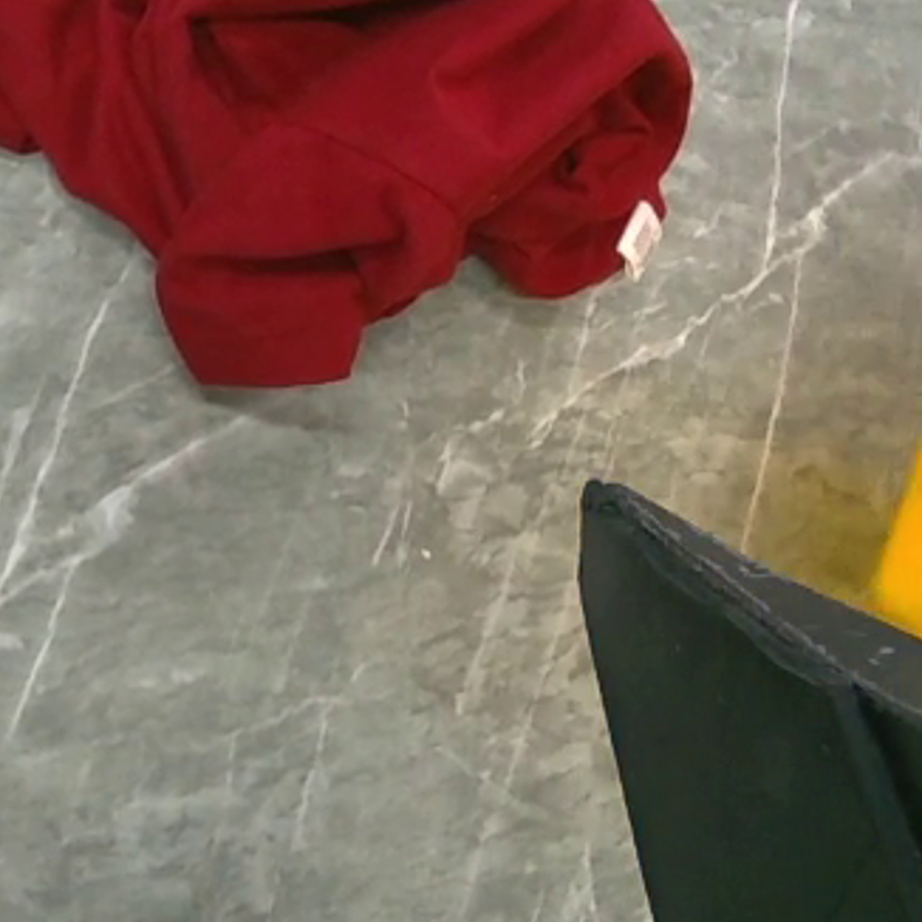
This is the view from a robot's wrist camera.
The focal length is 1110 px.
To move the small white tag at column 640, row 233 closer to the middle of the picture, which way would it have to go, left or right? Answer: left
If this photo were cropped to just its right half, would most of the small white tag at column 640, row 233 survive the crop? Answer: yes
